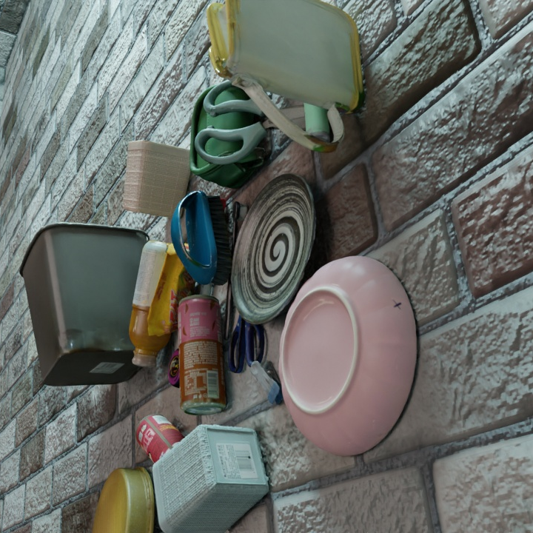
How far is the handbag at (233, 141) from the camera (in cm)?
90.1
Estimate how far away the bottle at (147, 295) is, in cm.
102.6
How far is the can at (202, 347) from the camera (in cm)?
87.4
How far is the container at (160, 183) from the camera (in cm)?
108.5
